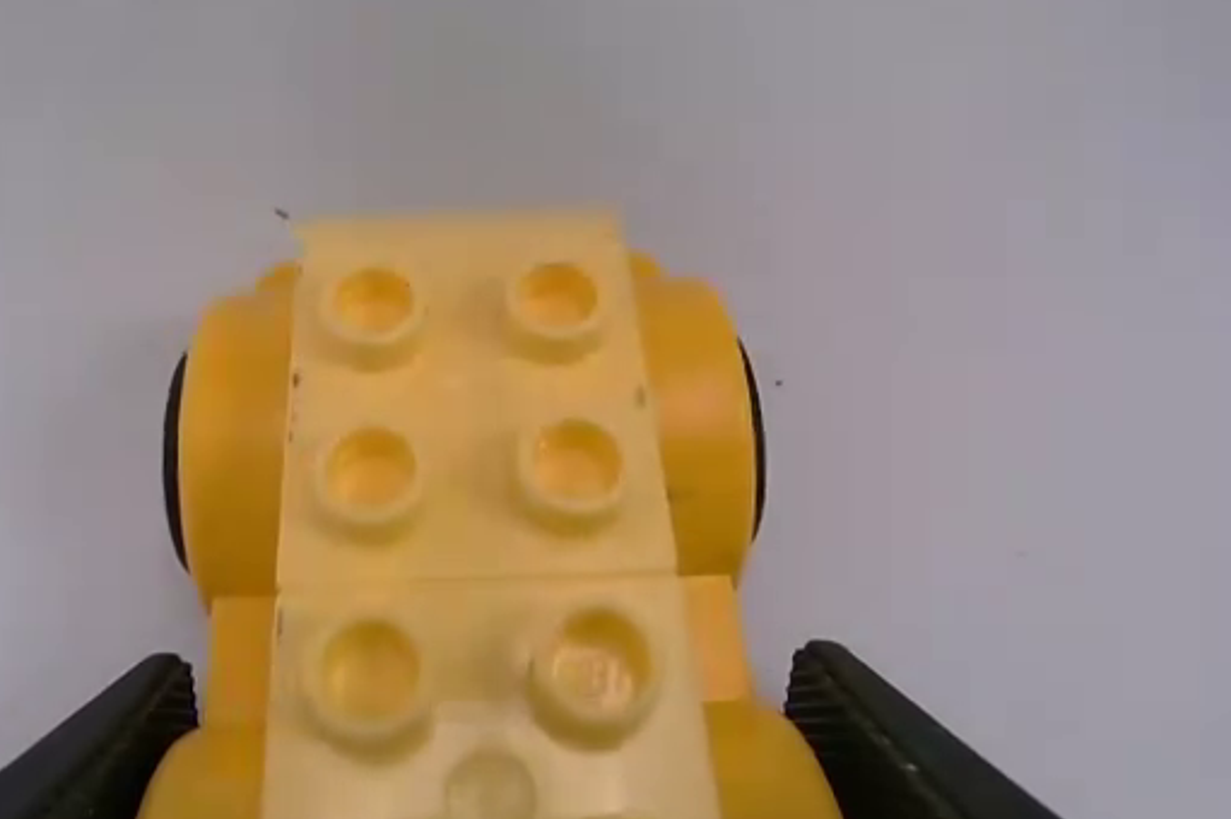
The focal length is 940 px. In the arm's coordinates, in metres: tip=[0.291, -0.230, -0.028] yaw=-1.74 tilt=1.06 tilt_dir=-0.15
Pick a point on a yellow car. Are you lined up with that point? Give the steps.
Yellow car: pixel (473, 475)
Where the gripper would land if it went straight down: (492, 704)
Gap right in the picture ≈ -0.001 m
Gap up in the picture ≈ 0.010 m
Picture right, in the arm's axes = (cos(yaw), sin(yaw)) = (cos(-1.74), sin(-1.74)) = (-0.168, -0.986)
Picture up, in the arm's axes = (-sin(yaw), cos(yaw)) = (0.986, -0.168)
Move = gap right · picture right + gap up · picture up = -0.001 · (-0.168, -0.986) + 0.010 · (0.986, -0.168) = (0.010, -0.001) m
New position = tip + move = (0.291, -0.230) + (0.010, -0.001) = (0.301, -0.231) m
Length of the move = √(0.010² + (-0.001)²) = 0.010 m
Lined up (within 0.02 m)? 0.010 < 0.02, so yes
